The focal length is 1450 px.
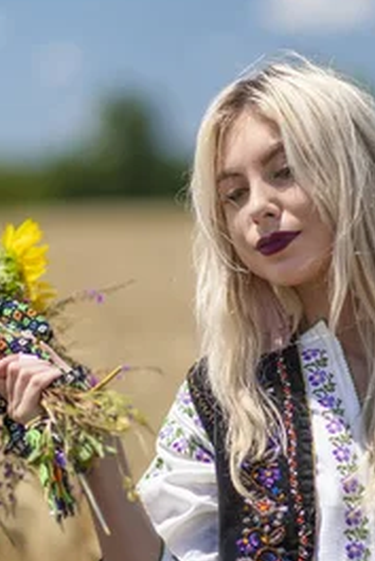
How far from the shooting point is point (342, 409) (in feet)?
7.20

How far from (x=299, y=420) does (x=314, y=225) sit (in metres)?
0.30

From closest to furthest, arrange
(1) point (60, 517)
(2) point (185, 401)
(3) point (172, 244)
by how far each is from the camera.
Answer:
(1) point (60, 517)
(2) point (185, 401)
(3) point (172, 244)

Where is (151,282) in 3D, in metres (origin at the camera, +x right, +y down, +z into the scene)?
(-0.47, 0.03, 18.98)

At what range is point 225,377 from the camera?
7.43 ft

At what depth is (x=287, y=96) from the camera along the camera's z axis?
7.34 feet

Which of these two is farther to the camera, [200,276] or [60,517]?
[200,276]

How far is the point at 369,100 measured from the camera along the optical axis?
2.36 metres

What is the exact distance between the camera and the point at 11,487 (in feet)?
7.48

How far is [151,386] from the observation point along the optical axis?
316 inches

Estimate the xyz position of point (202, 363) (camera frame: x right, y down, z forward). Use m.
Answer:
(0.02, 0.13, 2.35)

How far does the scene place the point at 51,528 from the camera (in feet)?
14.7

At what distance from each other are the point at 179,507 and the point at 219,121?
2.02ft

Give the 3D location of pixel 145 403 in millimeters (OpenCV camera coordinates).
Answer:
(-215, 623, 7329)

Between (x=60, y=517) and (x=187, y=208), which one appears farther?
(x=187, y=208)

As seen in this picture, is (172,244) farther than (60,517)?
Yes

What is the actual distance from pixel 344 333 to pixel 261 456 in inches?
10.9

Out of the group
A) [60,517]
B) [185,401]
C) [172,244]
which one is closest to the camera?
[60,517]

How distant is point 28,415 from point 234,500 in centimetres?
35

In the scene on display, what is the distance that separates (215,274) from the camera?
2370 mm

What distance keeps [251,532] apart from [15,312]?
0.48 m

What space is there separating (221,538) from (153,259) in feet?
65.7

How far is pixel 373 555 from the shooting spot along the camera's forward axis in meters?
2.07
